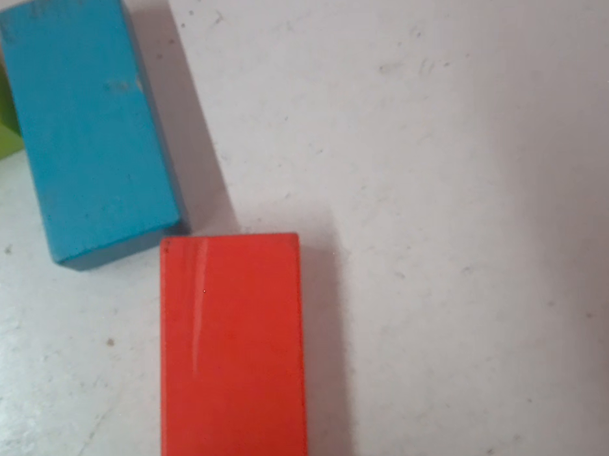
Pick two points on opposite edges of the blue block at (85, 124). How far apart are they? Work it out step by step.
Actual span ≈ 2.9 cm
Edge pixels: (24, 142), (151, 105)
Apparent span = √((151 - 24)² + (142 - 105)²) = 132 px
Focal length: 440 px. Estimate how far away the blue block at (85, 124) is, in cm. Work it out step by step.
Depth = focal length · actual span / apparent span = 440 · 2.9 / 132 = 9.7 cm
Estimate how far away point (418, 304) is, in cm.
10.3
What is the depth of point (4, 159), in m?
0.113
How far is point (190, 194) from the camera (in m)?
0.109
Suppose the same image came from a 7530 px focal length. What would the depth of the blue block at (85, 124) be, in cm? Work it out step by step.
Depth = focal length · actual span / apparent span = 7530 · 2.9 / 132 = 165.4 cm
